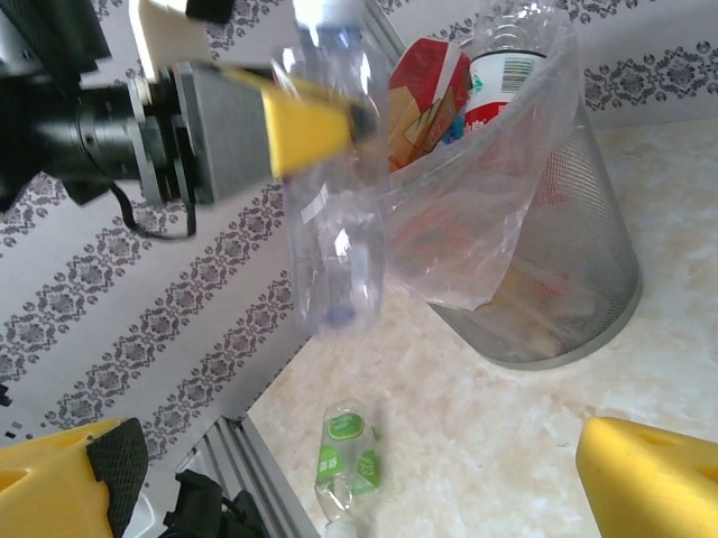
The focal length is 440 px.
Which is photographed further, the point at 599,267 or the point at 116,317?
the point at 116,317

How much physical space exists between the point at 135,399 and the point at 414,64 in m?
0.69

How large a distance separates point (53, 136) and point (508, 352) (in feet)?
1.42

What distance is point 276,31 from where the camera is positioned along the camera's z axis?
749mm

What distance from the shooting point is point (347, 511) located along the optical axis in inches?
18.70

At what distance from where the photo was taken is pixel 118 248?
695 millimetres

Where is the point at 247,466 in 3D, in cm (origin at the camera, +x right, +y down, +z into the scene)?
(-17.3, 29.9, 67.9)

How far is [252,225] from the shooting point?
794 millimetres

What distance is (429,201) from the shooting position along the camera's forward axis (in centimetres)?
31.5

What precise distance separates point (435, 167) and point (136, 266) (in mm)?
588

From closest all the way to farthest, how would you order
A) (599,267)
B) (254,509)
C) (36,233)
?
(599,267) → (254,509) → (36,233)

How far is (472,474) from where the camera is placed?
1.442ft

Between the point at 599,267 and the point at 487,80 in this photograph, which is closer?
the point at 487,80

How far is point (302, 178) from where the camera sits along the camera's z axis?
22.2 centimetres

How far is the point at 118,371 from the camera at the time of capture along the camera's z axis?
28.59 inches

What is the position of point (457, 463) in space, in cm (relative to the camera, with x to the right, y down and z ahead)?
(10.2, 19.9, 46.0)

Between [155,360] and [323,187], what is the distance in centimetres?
65.0
